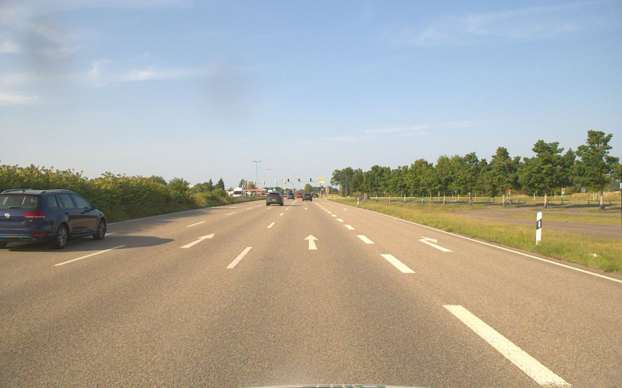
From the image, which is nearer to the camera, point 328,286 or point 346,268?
point 328,286

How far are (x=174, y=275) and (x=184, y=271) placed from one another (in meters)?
0.57

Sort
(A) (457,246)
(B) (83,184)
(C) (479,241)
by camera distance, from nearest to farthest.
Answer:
1. (A) (457,246)
2. (C) (479,241)
3. (B) (83,184)

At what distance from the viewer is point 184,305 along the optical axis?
7021 millimetres

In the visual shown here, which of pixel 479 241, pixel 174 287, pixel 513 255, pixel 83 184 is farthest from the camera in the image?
pixel 83 184

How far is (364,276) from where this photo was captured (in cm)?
965

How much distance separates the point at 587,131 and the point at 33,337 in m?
61.2

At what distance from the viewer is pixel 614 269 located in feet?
34.5

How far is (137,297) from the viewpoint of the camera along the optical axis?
7.64m

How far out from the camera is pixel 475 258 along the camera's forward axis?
12449mm

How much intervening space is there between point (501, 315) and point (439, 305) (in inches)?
32.9

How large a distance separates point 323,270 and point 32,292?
201 inches

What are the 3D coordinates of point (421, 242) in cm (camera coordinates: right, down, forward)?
(336, 157, 1672)

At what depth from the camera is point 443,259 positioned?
12375 millimetres

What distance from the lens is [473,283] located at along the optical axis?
357 inches

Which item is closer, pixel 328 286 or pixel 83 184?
pixel 328 286

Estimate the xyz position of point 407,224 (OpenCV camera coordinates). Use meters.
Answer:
(4.61, 1.61, 26.41)

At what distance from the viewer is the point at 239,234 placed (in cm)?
1888

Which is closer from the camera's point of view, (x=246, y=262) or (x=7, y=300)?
(x=7, y=300)

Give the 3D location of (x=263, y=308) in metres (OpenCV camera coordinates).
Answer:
(-0.69, 1.49, 6.93)

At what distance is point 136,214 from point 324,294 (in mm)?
23393

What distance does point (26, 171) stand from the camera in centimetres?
1893

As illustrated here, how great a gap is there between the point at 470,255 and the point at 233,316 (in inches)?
325
